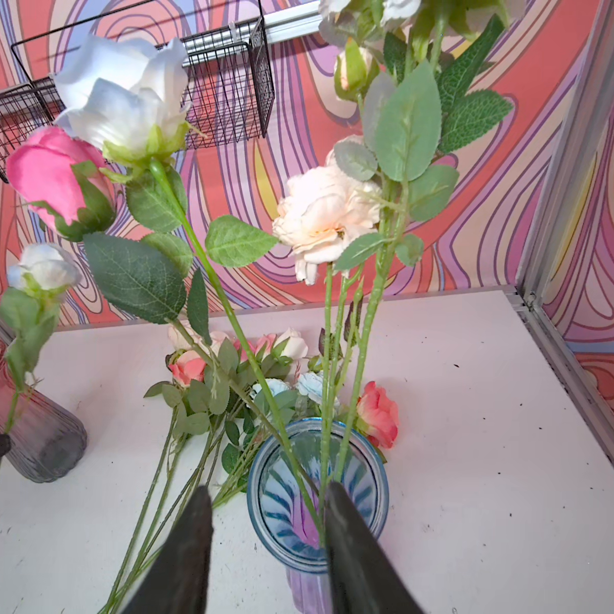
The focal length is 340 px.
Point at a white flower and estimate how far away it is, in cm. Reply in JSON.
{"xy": [123, 82], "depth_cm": 17.6}
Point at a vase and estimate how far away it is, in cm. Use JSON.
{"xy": [51, 457], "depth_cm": 52.7}
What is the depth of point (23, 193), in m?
0.198
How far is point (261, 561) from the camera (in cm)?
41.1
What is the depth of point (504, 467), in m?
0.423
